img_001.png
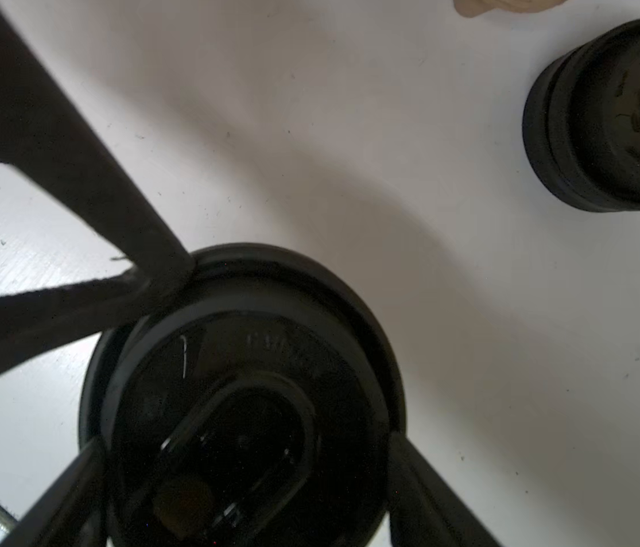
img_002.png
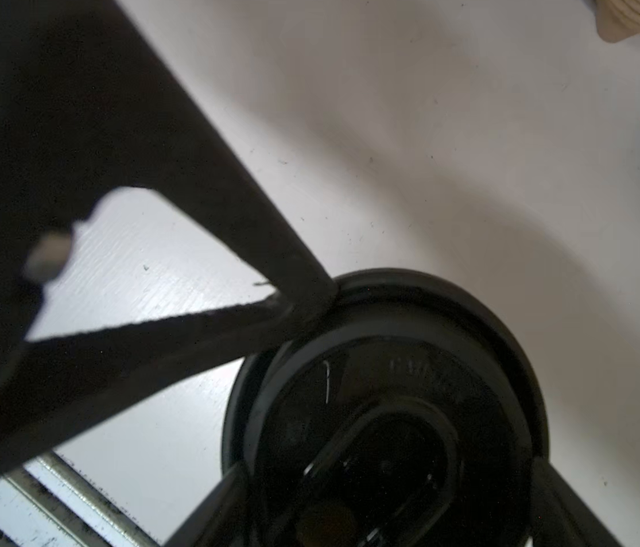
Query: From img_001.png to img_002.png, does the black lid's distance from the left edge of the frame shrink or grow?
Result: grow
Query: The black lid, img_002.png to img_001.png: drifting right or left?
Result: left
